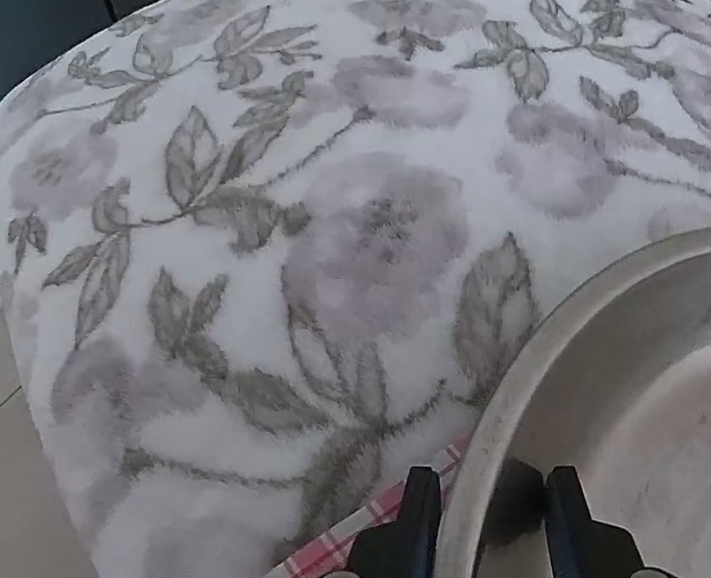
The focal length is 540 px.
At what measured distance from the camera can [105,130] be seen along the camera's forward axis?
0.24 m

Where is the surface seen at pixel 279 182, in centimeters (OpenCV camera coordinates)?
(-3.0, -4.0, 20.0)

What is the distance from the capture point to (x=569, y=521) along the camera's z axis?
0.09 m

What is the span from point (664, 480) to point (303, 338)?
0.366 feet

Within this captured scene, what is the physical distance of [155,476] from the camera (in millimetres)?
145

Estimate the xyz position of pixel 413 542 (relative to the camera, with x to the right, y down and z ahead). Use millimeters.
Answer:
(9, 46, 90)

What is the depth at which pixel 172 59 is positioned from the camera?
26.5 centimetres

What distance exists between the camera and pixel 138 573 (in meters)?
0.13

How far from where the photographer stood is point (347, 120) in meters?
0.21

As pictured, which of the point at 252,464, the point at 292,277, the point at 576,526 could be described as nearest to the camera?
the point at 576,526

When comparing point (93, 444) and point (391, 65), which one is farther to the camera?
point (391, 65)

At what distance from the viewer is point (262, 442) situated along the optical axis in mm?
147

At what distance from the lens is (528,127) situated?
0.20 m

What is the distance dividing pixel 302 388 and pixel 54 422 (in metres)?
0.09

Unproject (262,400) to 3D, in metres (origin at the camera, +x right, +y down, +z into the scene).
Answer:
(-0.028, 0.031, 0.154)

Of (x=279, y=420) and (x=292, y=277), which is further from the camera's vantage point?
(x=292, y=277)

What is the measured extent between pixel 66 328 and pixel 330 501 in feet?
0.38

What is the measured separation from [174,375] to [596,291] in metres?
0.12

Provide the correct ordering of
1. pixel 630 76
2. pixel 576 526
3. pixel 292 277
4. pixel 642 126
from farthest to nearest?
pixel 630 76, pixel 642 126, pixel 292 277, pixel 576 526

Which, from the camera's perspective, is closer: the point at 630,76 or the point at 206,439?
the point at 206,439

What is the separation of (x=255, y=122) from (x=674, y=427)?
0.642ft

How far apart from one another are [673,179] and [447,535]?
0.17 metres

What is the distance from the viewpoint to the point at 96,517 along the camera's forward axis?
0.458 feet
